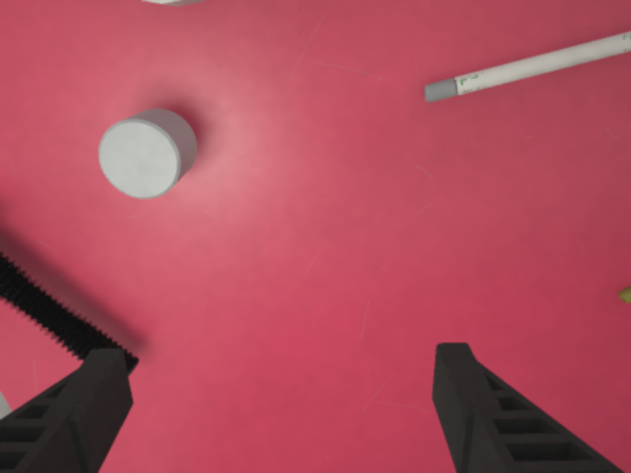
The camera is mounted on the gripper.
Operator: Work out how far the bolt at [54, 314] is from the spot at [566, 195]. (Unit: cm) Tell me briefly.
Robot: Just about 26.6 cm.
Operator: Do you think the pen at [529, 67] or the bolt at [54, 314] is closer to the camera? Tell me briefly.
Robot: It's the pen.
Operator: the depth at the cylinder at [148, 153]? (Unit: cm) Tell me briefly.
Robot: Its depth is about 20.0 cm.
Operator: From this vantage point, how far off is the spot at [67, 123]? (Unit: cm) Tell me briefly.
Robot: Depth: 22.8 cm.
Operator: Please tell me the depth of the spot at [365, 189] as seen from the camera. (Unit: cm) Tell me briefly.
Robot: The depth is 24.0 cm.
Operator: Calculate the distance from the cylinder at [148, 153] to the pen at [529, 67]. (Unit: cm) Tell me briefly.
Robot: Close to 17.0 cm.
